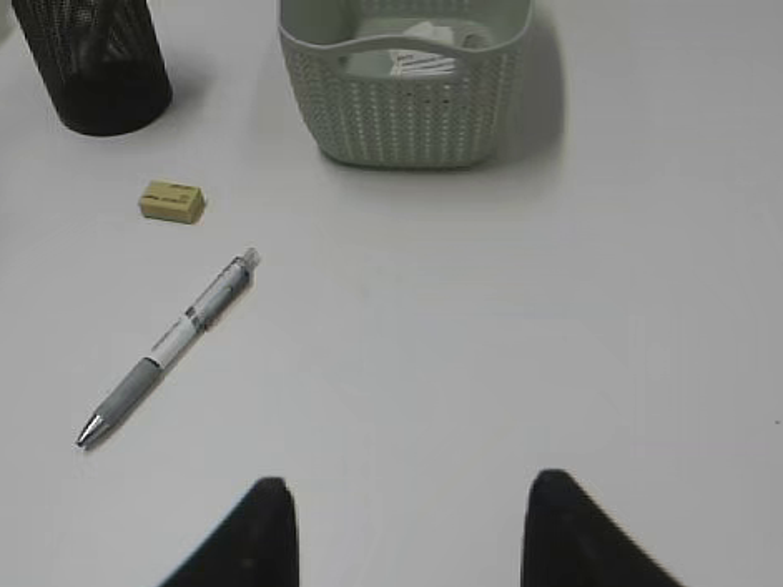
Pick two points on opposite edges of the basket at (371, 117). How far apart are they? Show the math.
True size ≈ 13.2 cm
Edge pixels: (293, 84), (519, 84)
Size in pixels = 519 - 293 = 226 px
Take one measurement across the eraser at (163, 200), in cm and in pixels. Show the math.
True size ≈ 3.6 cm
Edge pixels: (142, 197), (203, 207)
Size in pixels = √((203 - 142)² + (207 - 197)²) = 62 px
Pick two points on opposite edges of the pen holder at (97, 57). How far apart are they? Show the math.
True size ≈ 7.4 cm
Edge pixels: (42, 74), (157, 42)
Size in pixels = √((157 - 42)² + (74 - 42)²) = 119 px
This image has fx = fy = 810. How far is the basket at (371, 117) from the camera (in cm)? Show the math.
Distance = focal length · true size / size in pixels = 810 · 13.2 / 226 = 47.3 cm
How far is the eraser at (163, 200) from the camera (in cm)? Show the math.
Distance = focal length · true size / size in pixels = 810 · 3.6 / 62 = 47.0 cm
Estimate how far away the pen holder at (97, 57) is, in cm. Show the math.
Distance = focal length · true size / size in pixels = 810 · 7.4 / 119 = 50.4 cm
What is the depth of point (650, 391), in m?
0.411
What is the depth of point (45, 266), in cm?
47.2
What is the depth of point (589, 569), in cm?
9.1
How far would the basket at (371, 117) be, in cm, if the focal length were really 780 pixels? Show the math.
Distance = focal length · true size / size in pixels = 780 · 13.2 / 226 = 45.6 cm
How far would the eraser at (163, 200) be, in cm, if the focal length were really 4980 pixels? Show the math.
Distance = focal length · true size / size in pixels = 4980 · 3.6 / 62 = 289.2 cm
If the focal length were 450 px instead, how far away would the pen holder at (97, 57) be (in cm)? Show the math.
Distance = focal length · true size / size in pixels = 450 · 7.4 / 119 = 28.0 cm
